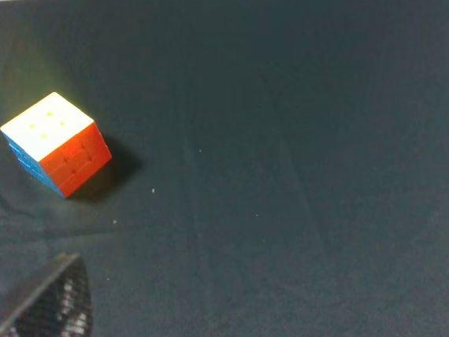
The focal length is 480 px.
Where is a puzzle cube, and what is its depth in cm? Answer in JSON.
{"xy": [55, 140], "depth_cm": 39.8}
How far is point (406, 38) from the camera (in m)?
0.57
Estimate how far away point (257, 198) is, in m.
0.43
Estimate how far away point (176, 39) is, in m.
0.58
